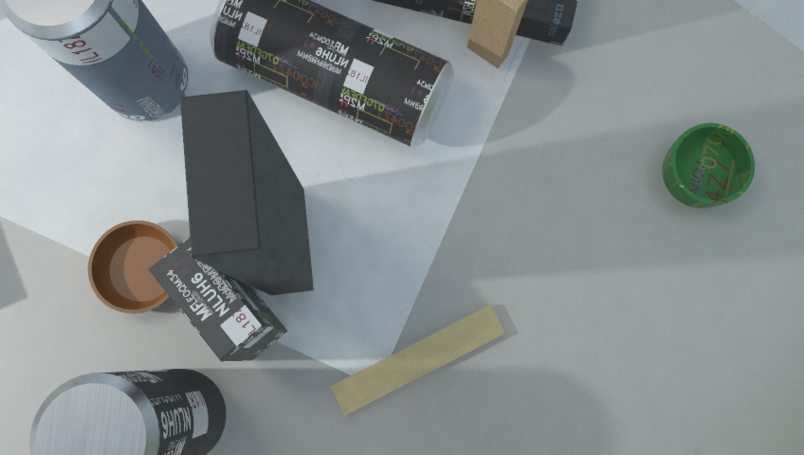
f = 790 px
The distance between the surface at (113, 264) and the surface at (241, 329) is 12.8 cm.
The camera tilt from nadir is 9°.
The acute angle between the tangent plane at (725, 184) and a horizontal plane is 0°.
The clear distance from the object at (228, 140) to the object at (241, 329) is 0.5 cm.
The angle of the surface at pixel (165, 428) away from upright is 0°.
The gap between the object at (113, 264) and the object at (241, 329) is 0.3 cm.
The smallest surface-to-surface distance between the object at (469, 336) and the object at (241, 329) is 4.0 cm.
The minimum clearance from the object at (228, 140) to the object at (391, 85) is 4.5 cm.
